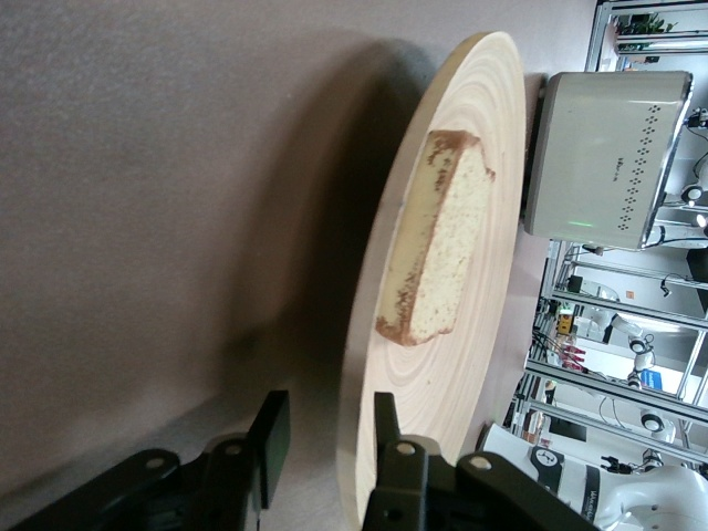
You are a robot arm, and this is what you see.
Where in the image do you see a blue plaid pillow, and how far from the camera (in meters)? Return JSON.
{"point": null, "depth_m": null}

